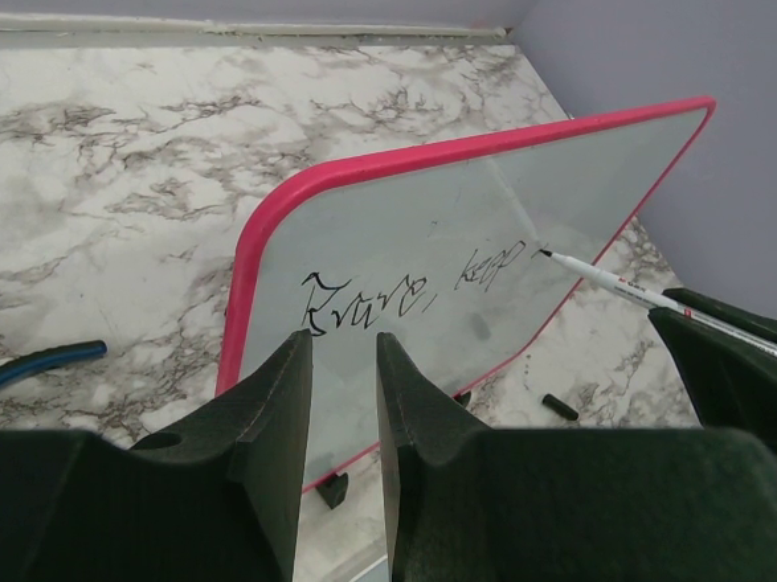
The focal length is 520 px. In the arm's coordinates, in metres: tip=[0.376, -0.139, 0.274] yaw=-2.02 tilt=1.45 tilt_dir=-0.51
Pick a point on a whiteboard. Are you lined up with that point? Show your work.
Whiteboard: at (413, 242)
Going straight down, the gripper lands at: (187, 490)
Error right in the image ~ 0.032 m
Error up in the image ~ 0.053 m
Image right, in the arm's axes = (cos(yaw), sin(yaw)) = (cos(-2.02), sin(-2.02)) = (-0.434, -0.901)
Image up, in the arm's axes = (-sin(yaw), cos(yaw)) = (0.901, -0.434)
Move = error right * image right + error up * image up = 0.032 * (-0.434, -0.901) + 0.053 * (0.901, -0.434) = (0.034, -0.052) m
New position = tip + move = (0.376, -0.139) + (0.034, -0.052) = (0.410, -0.191) m
Distance to move = sqrt(0.034**2 + (-0.052)**2) = 0.062 m
Lined up (within 0.02 m)? 0.062 >= 0.02, so no
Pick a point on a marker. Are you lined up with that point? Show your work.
Marker: at (610, 282)
Going straight down, the gripper lands at: (187, 490)
Error right in the image ~ 0.180 m
Error up in the image ~ 0.090 m
Image right, in the arm's axes = (cos(yaw), sin(yaw)) = (cos(-2.02), sin(-2.02)) = (-0.434, -0.901)
Image up, in the arm's axes = (-sin(yaw), cos(yaw)) = (0.901, -0.434)
Move = error right * image right + error up * image up = 0.180 * (-0.434, -0.901) + 0.090 * (0.901, -0.434) = (0.003, -0.201) m
New position = tip + move = (0.376, -0.139) + (0.003, -0.201) = (0.379, -0.340) m
Distance to move = sqrt(0.003**2 + (-0.201)**2) = 0.201 m
Lined up (within 0.02 m)? 0.201 >= 0.02, so no
